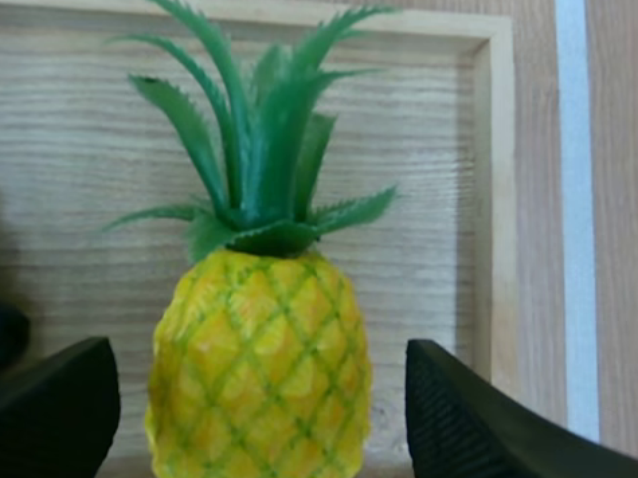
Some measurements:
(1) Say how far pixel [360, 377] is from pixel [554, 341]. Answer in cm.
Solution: 9.6
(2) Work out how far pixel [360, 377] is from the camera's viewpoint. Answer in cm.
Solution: 12.7
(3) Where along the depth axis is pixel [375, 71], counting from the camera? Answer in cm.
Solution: 17.7
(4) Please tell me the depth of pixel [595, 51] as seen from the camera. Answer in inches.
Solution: 7.6
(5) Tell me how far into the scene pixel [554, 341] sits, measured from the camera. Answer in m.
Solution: 0.188
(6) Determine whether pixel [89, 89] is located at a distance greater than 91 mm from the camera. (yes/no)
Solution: Yes.
